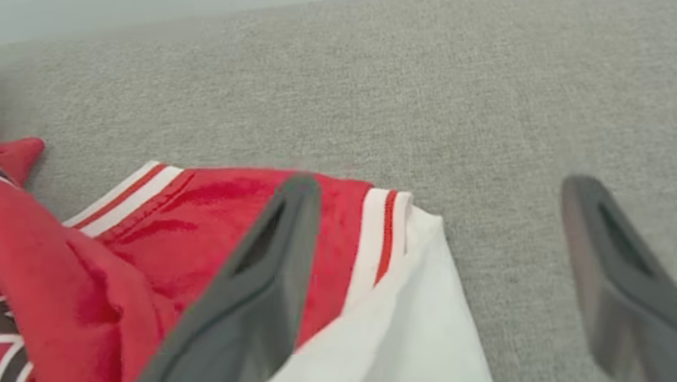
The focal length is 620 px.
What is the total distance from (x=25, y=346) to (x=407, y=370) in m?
0.097

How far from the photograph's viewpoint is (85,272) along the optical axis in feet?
0.620

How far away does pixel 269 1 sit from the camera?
590 millimetres

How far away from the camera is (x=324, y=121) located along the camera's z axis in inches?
11.27

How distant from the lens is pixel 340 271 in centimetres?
20.8

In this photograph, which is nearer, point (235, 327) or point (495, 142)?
point (235, 327)

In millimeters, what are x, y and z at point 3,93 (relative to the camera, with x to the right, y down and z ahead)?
(-189, -57, 373)

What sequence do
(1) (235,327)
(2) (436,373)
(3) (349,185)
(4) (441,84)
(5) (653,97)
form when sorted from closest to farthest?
(1) (235,327) < (2) (436,373) < (3) (349,185) < (5) (653,97) < (4) (441,84)

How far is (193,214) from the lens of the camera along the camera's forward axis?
23.9cm

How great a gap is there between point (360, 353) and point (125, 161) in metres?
0.175

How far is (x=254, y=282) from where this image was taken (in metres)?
0.087

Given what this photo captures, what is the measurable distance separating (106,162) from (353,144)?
0.114 meters

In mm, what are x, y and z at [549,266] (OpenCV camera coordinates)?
(73, 26, 204)

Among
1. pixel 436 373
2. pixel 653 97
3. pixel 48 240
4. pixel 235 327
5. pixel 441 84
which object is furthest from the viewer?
pixel 441 84

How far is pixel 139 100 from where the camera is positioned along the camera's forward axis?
33.4 centimetres

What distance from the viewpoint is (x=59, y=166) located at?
300 mm

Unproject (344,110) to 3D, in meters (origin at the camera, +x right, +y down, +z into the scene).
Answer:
(0.004, -0.039, 0.290)

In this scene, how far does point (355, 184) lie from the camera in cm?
23.2

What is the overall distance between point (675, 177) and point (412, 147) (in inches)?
4.22

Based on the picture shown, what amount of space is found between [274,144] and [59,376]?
142 millimetres

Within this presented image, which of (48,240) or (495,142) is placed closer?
(48,240)

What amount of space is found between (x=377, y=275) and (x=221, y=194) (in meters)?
0.073

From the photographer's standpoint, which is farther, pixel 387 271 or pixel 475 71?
pixel 475 71
